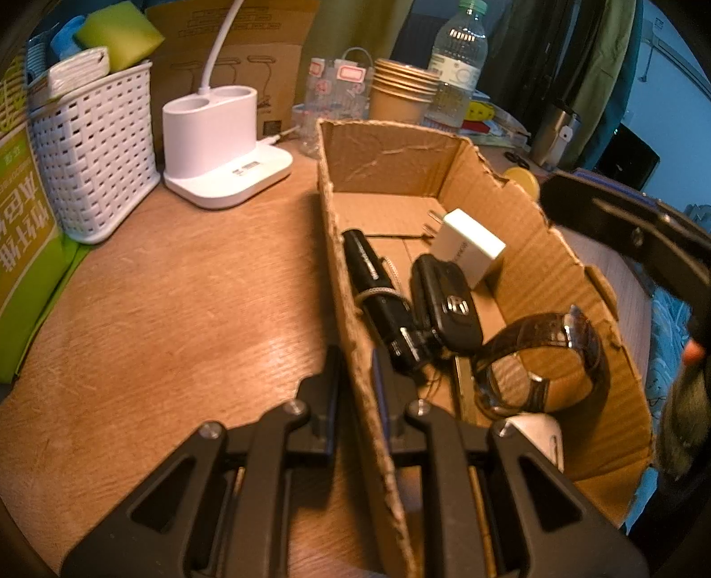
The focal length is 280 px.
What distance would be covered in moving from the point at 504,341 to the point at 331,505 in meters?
0.10

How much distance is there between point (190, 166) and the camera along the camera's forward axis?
173mm

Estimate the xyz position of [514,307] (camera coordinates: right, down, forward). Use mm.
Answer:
(103, 12, 157)

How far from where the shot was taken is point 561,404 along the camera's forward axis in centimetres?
10.3

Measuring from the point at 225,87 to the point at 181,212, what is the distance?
127 millimetres

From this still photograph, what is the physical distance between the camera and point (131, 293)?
0.12 m

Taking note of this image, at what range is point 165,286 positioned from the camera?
13.2 cm

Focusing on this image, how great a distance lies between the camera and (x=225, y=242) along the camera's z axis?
0.16 m

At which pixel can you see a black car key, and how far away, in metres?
[449, 306], 0.136 metres

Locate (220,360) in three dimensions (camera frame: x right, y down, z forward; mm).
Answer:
(-64, 34, 116)

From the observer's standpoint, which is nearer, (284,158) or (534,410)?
(534,410)

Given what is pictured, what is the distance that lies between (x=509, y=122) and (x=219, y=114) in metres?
0.59

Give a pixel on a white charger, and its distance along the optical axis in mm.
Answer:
(469,246), 156 mm

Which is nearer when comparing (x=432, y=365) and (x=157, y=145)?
(x=432, y=365)

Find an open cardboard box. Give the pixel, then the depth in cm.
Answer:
(548, 248), 13.0 cm

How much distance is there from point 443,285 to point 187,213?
7.22 inches

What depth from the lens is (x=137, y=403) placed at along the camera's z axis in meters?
0.09

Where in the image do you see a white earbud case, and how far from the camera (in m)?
(539, 432), 0.094 m

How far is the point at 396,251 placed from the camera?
18.5 centimetres

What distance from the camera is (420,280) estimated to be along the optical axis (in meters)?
0.15

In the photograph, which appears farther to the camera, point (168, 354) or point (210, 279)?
point (210, 279)

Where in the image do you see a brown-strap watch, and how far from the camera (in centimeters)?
(543, 356), 12.9 centimeters

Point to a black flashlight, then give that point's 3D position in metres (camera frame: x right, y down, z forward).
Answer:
(380,297), at (0.012, 0.004, 0.136)
